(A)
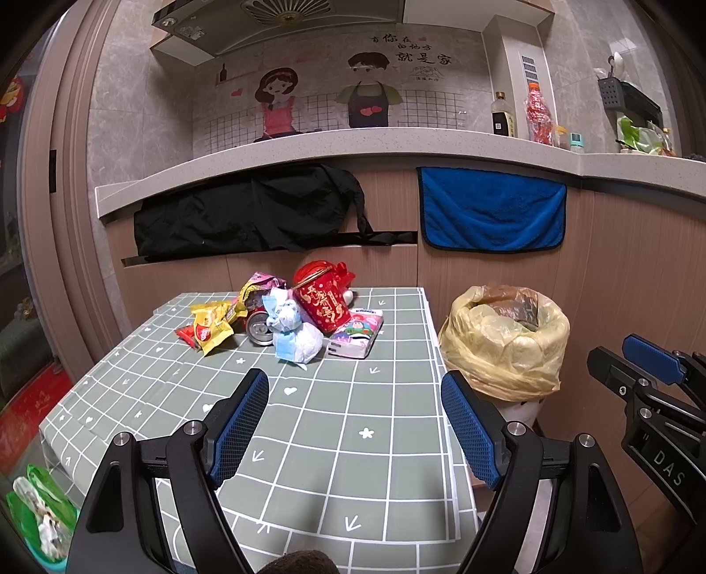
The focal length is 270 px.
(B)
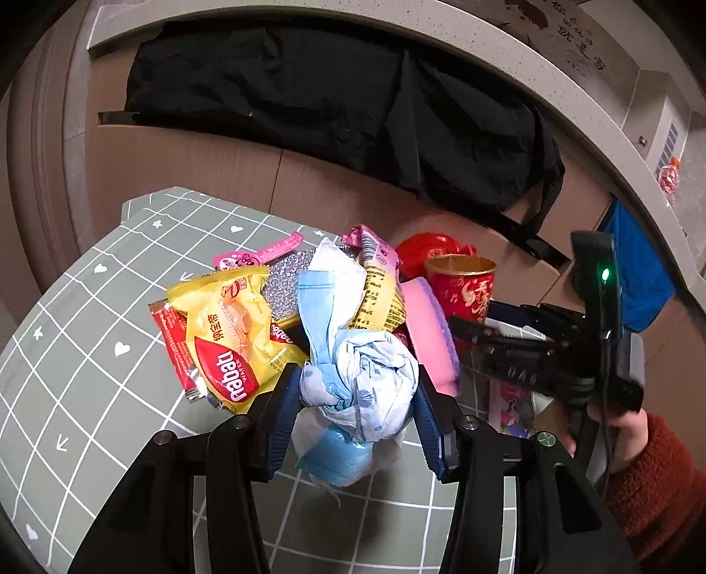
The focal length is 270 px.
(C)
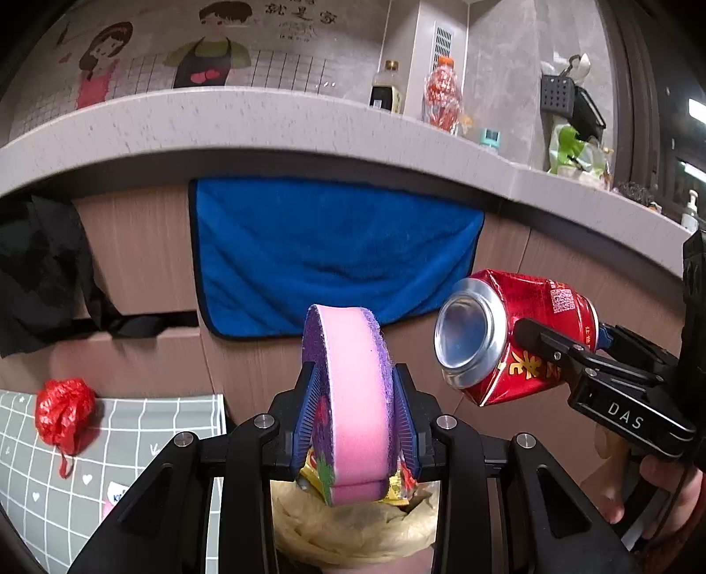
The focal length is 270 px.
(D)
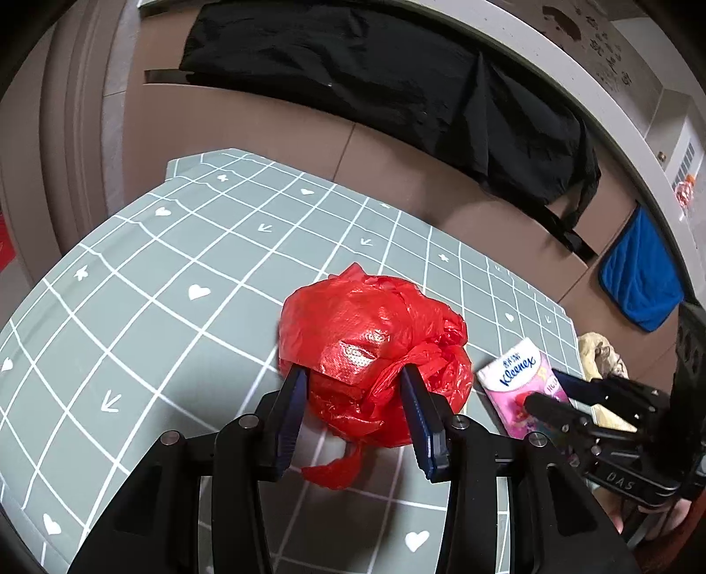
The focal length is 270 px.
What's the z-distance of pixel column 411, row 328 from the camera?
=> I'd estimate 5.0in.
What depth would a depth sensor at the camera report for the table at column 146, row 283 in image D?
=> The depth is 5.9in.
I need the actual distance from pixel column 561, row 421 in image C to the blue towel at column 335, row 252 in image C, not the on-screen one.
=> Around 15.0in.
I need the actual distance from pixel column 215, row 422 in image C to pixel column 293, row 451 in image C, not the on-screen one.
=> Approximately 9.9in.
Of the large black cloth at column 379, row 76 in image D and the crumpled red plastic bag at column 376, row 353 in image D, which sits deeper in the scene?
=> the large black cloth
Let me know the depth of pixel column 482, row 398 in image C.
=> Its depth is about 6.0in.
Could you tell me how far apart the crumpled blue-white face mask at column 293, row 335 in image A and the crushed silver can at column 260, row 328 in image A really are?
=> Close to 2.9in.
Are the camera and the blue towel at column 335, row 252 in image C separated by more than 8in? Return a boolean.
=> true
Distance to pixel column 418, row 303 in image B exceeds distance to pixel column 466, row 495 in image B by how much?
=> Looks like 6.0in.
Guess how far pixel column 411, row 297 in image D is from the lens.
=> 5.3in from the camera.
